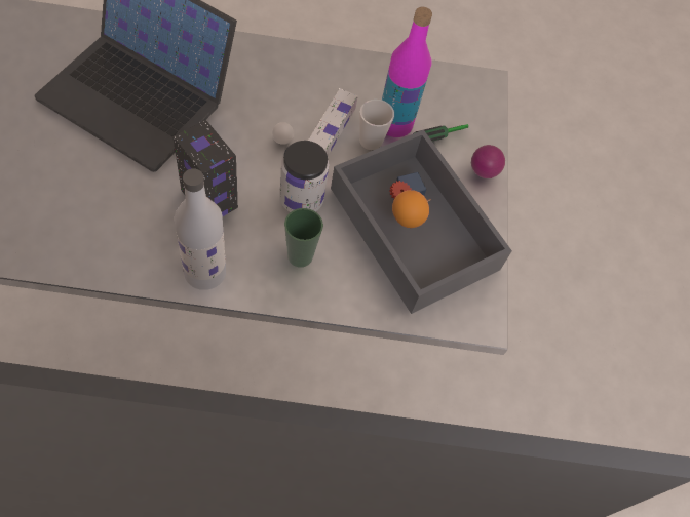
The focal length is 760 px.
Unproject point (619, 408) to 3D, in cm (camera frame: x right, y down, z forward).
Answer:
(77.1, 42.2, 214.3)

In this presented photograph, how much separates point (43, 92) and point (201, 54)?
1.077ft

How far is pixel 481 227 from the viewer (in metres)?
1.410

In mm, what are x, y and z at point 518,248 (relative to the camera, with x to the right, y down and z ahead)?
(536, -30, 2358)

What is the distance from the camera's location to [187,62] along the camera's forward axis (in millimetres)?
1510

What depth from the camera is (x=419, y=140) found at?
148.0cm

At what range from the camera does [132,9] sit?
1506 mm

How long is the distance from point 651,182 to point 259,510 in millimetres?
1942

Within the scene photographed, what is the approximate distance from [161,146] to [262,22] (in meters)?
1.381

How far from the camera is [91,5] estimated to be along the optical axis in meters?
2.651

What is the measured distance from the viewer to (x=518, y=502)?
34.05 inches

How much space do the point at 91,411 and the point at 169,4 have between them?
0.975 metres

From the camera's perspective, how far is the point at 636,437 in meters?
2.108

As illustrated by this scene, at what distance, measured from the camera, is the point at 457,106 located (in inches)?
63.34

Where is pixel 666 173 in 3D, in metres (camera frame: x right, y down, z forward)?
(1.078, -0.284, 2.559)

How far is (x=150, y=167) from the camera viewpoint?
1443 mm

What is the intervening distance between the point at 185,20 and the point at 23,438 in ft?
2.955

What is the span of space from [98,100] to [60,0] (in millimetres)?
1385
